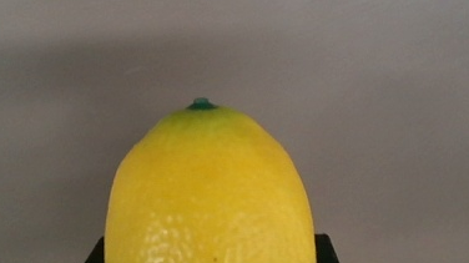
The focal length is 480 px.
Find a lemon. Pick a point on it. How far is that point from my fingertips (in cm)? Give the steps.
Where the fingertips would meet: pixel (214, 256), depth: about 16.4 cm
Lemon: pixel (211, 237), depth: about 11.9 cm
Ahead = object depth - fingertip depth = 11.9 - 16.4 = -4.5 cm
Right of the fingertips: about 0.2 cm
Down from the fingertips: about -2.1 cm
Straight-line distance = sqrt(ahead^2 + right^2 + down^2) = sqrt((-4.5)^2 + 0.2^2 + (-2.1)^2) = 5.0 cm
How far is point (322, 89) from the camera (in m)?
0.256
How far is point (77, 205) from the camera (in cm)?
26.6
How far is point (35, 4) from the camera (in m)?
0.249
